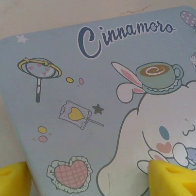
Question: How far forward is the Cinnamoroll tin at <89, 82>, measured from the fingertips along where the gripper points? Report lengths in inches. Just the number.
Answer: 1.1

